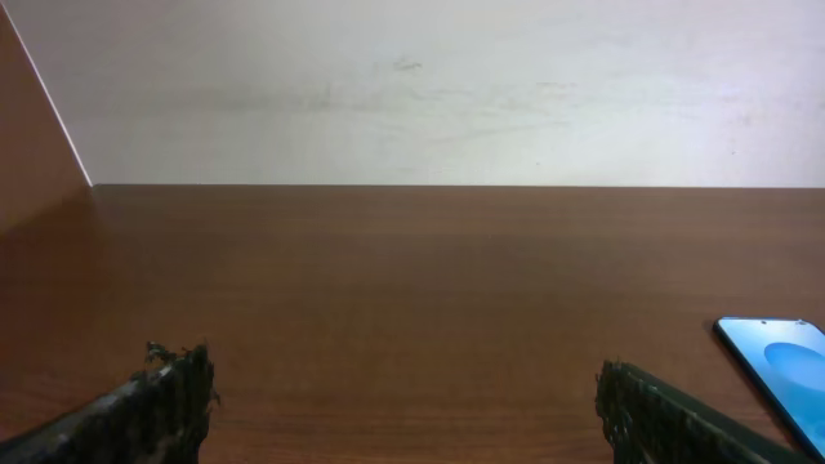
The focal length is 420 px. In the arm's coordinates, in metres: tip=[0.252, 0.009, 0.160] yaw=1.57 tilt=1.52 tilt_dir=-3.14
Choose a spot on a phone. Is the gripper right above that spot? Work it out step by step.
Phone: pixel (777, 346)
Going straight down, the gripper lands: below the image
Offset right in the image ≈ 0.278 m
Offset up in the image ≈ 0.175 m
Image right, in the arm's axes = (cos(yaw), sin(yaw)) = (cos(1.57), sin(1.57)) = (0.001, 1.000)
Image up, in the arm's axes = (-sin(yaw), cos(yaw)) = (-1.000, 0.001)
Move = offset right × image right + offset up × image up = 0.278 × (0.001, 1.000) + 0.175 × (-1.000, 0.001) = (-0.175, 0.278) m
New position = tip + move = (0.252, 0.009) + (-0.175, 0.278) = (0.077, 0.287) m
Distance to move = √((-0.175)² + 0.278²) = 0.328 m
Lined up (within 0.02 m)? 0.328 ≥ 0.02, so no
